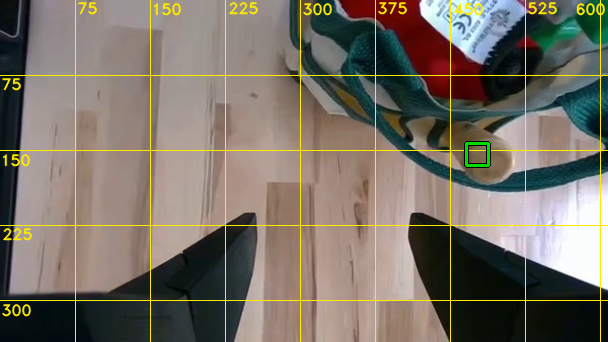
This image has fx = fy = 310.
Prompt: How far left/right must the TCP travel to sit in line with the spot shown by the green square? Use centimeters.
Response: 4.8 cm right

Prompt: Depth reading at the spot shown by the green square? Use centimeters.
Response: 10.7 cm

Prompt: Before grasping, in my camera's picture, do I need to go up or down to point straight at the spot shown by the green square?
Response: up

